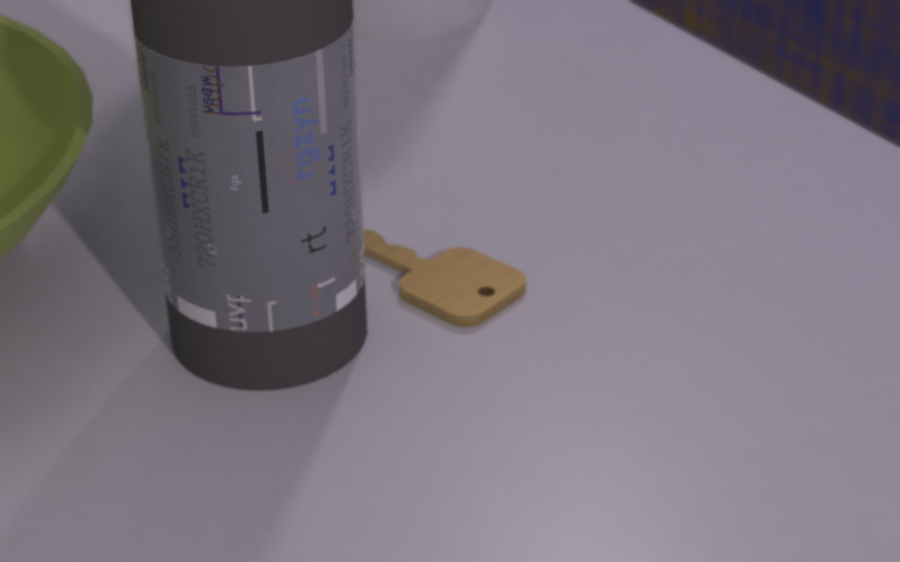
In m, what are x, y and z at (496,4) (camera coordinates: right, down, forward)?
(0.014, -0.083, 0.523)

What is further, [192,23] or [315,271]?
[315,271]

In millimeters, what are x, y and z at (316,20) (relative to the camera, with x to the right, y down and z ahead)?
(-25, -48, 322)

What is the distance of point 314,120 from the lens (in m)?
0.332

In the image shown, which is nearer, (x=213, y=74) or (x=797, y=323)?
(x=213, y=74)

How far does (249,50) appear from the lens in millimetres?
318

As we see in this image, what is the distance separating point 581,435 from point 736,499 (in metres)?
0.035

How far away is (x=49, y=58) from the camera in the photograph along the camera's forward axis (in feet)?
1.366

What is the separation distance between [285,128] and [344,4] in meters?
0.026

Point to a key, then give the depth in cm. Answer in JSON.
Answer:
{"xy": [451, 281], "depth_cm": 38.9}

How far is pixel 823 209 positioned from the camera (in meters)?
0.420

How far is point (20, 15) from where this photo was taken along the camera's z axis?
20.45 inches

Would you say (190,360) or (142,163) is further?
(142,163)

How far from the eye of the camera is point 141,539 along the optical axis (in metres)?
0.322

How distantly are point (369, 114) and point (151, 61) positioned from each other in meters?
0.140

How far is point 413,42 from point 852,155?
0.435 ft

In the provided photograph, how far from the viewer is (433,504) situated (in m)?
0.330

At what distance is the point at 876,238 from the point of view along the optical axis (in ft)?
1.340
